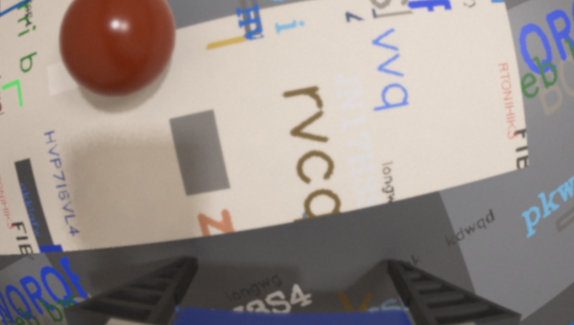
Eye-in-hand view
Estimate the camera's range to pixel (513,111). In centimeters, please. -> approx. 9.4 centimeters
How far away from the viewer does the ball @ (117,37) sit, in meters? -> approx. 0.066 meters
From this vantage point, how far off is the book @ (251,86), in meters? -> approx. 0.096 meters
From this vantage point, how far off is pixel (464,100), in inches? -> approx. 3.7 inches
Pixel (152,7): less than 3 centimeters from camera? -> no
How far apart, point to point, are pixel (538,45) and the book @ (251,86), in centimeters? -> approx. 11.1 centimeters
